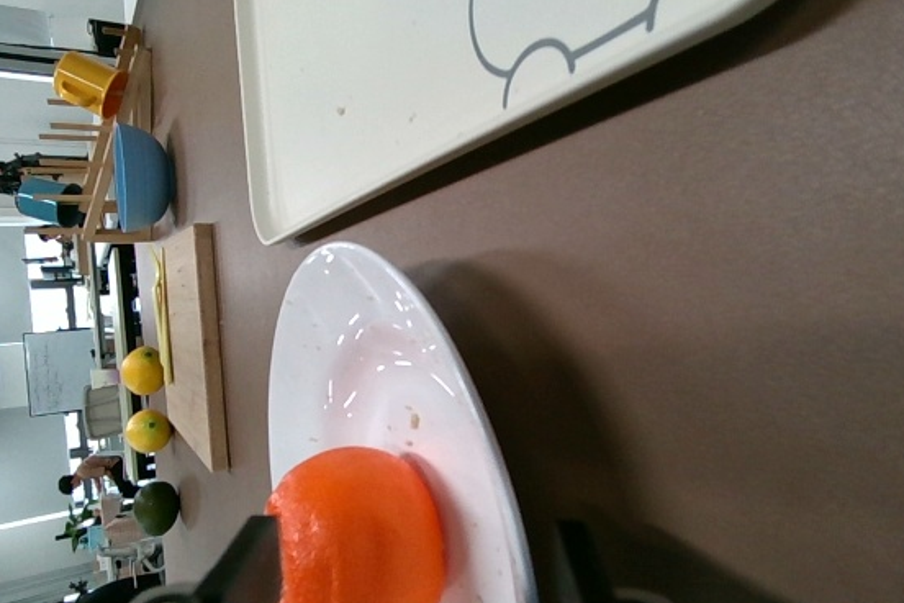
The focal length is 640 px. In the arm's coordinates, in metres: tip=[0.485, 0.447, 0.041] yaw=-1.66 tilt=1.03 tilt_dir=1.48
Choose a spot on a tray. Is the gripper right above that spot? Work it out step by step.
Tray: pixel (403, 41)
Spot straight below the gripper: (551, 508)
Gap right in the image ~ -0.085 m
Gap up in the image ~ 0.153 m
Image right, in the arm's axes = (cos(yaw), sin(yaw)) = (cos(-1.66), sin(-1.66)) = (-0.089, -0.996)
Image up, in the arm's axes = (-sin(yaw), cos(yaw)) = (0.996, -0.089)
Move = gap right * image right + gap up * image up = -0.085 * (-0.089, -0.996) + 0.153 * (0.996, -0.089) = (0.160, 0.071) m
Goal = tip + move = (0.485, 0.447) + (0.160, 0.071) = (0.645, 0.518) m
Distance to move = sqrt(0.160**2 + 0.071**2) = 0.175 m
Lined up (within 0.02 m)? 0.175 >= 0.02, so no
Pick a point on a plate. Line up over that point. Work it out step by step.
Plate: pixel (367, 369)
Spot straight below the gripper: (551, 508)
Gap right in the image ~ -0.108 m
Gap up in the image ~ 0.025 m
Image right, in the arm's axes = (cos(yaw), sin(yaw)) = (cos(-1.66), sin(-1.66)) = (-0.089, -0.996)
Image up, in the arm's axes = (-sin(yaw), cos(yaw)) = (0.996, -0.089)
Move = gap right * image right + gap up * image up = -0.108 * (-0.089, -0.996) + 0.025 * (0.996, -0.089) = (0.035, 0.105) m
Goal = tip + move = (0.485, 0.447) + (0.035, 0.105) = (0.520, 0.552) m
Distance to move = sqrt(0.035**2 + 0.105**2) = 0.111 m
Lined up before the move (within 0.02 m)? 0.111 >= 0.02, so no
